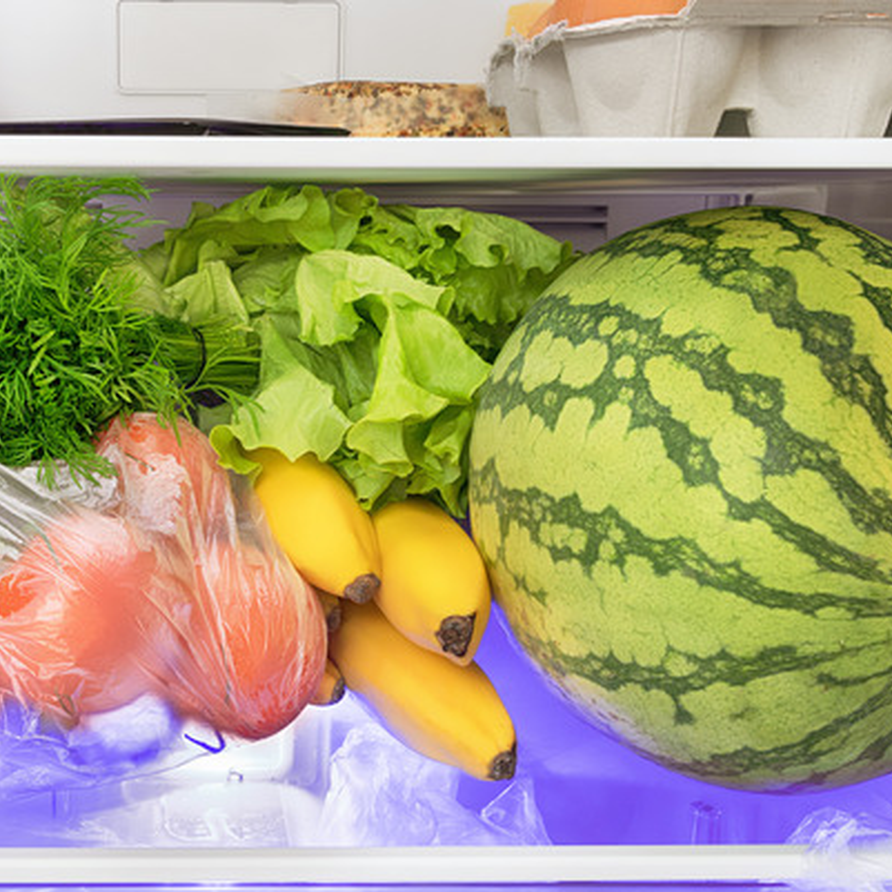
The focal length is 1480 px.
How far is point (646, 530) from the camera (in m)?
0.410
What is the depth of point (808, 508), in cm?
39.8
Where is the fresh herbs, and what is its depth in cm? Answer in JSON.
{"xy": [38, 337], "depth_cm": 46.1}
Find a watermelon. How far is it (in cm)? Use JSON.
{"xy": [772, 497], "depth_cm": 40.0}
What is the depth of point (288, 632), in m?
0.453
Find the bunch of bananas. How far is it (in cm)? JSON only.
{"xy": [394, 610], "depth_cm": 47.2}
